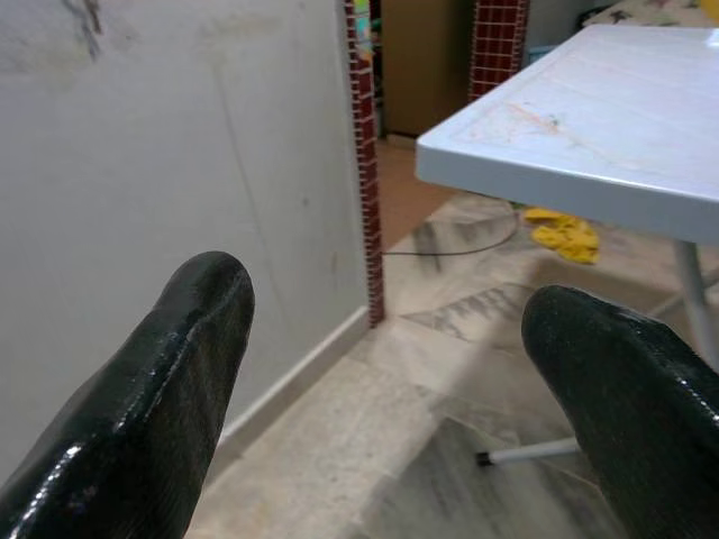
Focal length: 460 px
Out of the spot at column 566, row 496 and the spot at column 233, row 281, closest to the camera is the spot at column 233, row 281.
Of the spot at column 579, row 297 and the spot at column 669, row 54, the one in front from the camera's view is the spot at column 579, row 297.
From the viewpoint, the spot at column 371, row 325 is farther than the spot at column 360, row 469 by approximately 33.8 centimetres.
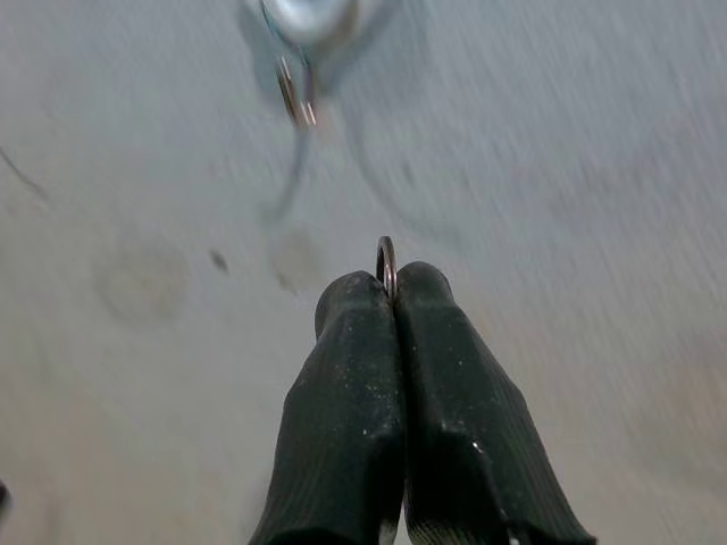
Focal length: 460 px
Out of the spot at column 248, row 157 and the spot at column 713, row 317, closest to the camera is the spot at column 713, row 317.
From the viewpoint, the spot at column 241, row 203 is farther than the spot at column 318, row 55 by approximately 3.4 centimetres.
